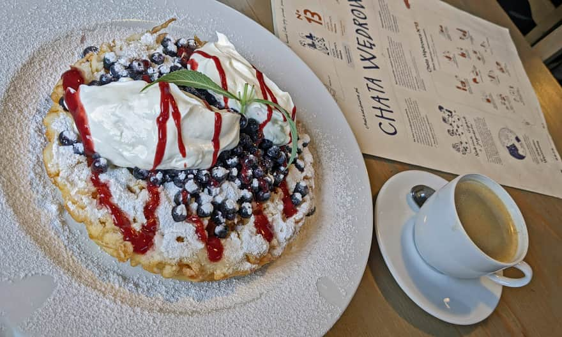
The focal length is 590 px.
Ranking the white saucer and the whipped cream dollop at pixel (140, 126) by depth, the farther comes out as the white saucer.
As the crow flies, the white coffee cup at pixel (457, 243) to the whipped cream dollop at pixel (140, 126) is 9.7 inches.
In camera coordinates, the coffee crema has a depth of 18.5 inches.
Measured point to point, the white saucer at pixel (412, 264) and the coffee crema at pixel (486, 220) are 2.7 inches apart.
Looking at the surface at (22, 6) and the surface at (466, 160), what sits nearer the lens is the surface at (22, 6).
